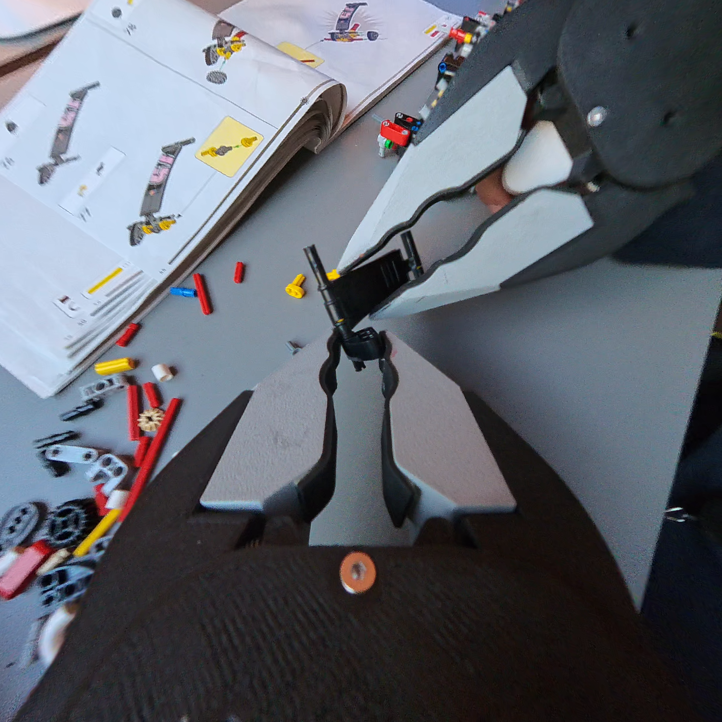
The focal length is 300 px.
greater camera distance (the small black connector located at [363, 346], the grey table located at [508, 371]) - The grey table
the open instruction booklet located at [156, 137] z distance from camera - 8.4 inches
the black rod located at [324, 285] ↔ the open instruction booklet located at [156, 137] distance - 7.9 inches
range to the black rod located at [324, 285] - 4.8 inches
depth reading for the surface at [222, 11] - 12.4 inches
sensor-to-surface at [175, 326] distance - 7.5 inches
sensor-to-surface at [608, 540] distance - 6.4 inches
